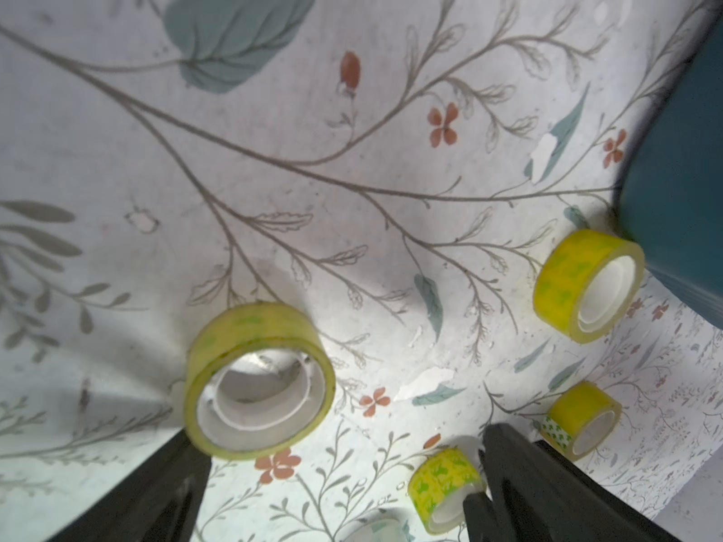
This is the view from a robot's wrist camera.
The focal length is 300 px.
the bench near x=84, y=140 range from camera (cm): 6.2
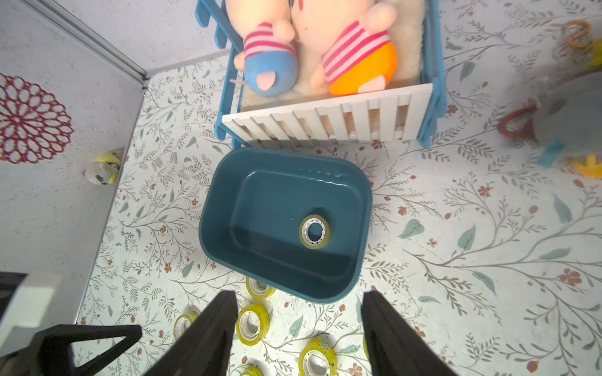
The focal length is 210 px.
the spot at x=333, y=33 range from camera (cm): 25.5
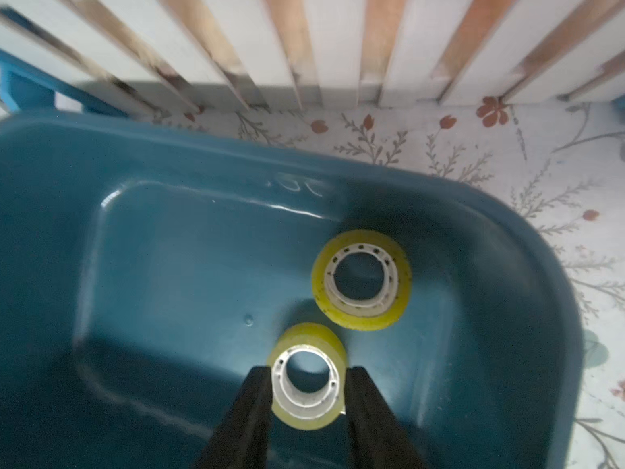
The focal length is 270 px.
the spot at x=318, y=37 range from camera (cm): 9.8
